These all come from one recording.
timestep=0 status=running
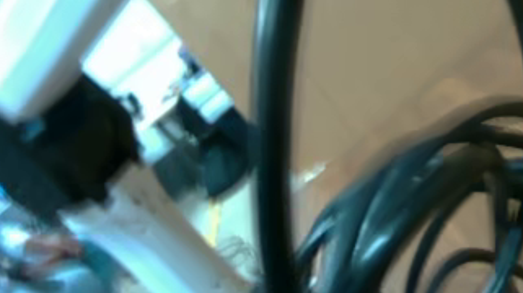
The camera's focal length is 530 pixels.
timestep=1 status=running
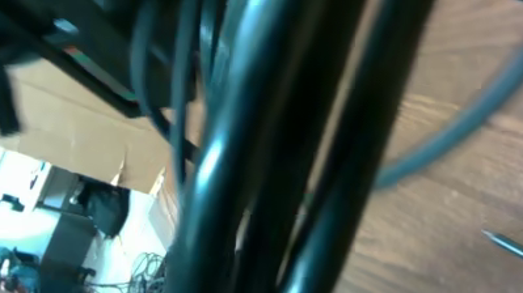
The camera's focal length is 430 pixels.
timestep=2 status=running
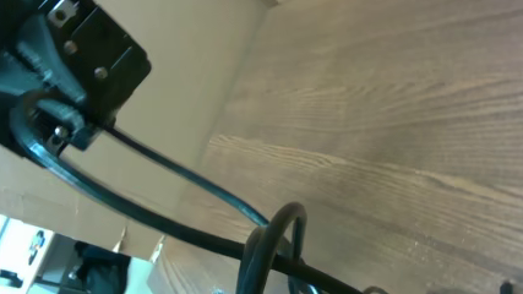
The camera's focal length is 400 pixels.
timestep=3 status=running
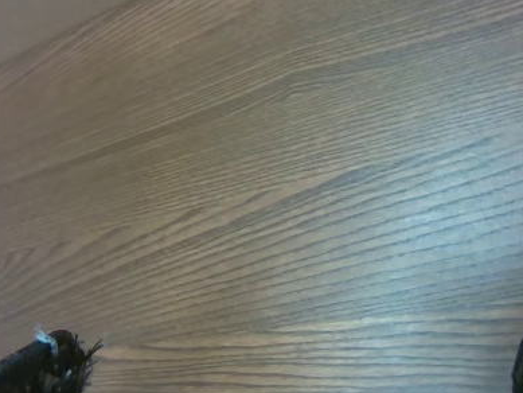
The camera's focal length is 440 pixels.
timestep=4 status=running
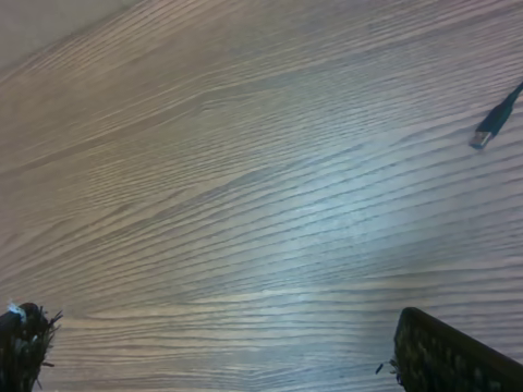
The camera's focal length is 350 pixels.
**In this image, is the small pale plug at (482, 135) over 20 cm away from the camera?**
yes

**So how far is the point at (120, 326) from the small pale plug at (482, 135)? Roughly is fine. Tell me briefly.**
Approximately 40 cm.

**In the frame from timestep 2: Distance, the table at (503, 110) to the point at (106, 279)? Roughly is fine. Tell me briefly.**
I'd say 334 cm.

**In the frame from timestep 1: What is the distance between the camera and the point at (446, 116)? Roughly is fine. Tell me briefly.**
Close to 46 cm.

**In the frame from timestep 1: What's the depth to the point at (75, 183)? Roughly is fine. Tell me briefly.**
350 cm.

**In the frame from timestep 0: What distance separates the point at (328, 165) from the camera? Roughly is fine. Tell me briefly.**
Approximately 107 cm.

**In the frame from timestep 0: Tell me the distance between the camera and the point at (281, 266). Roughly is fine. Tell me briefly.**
About 8 cm.

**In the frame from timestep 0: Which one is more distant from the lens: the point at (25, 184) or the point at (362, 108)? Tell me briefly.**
The more distant is the point at (362, 108).

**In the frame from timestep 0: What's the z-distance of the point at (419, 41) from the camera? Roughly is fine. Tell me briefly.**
The depth is 99 cm.

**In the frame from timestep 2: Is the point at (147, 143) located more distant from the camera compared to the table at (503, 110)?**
yes

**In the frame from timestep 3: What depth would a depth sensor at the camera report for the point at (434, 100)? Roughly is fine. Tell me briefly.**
About 33 cm.

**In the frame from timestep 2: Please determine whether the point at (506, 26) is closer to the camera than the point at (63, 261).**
yes

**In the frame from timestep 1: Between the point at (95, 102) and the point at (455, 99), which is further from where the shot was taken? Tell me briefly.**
That's the point at (95, 102).

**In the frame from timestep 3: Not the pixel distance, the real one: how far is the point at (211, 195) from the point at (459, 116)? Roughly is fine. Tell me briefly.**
Roughly 23 cm in a straight line.

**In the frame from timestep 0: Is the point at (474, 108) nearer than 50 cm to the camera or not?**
no

